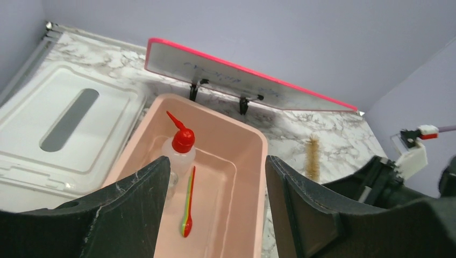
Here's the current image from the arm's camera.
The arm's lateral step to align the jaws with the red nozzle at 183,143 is 6.5 cm to the left.
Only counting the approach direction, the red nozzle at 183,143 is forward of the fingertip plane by 13.9 cm.
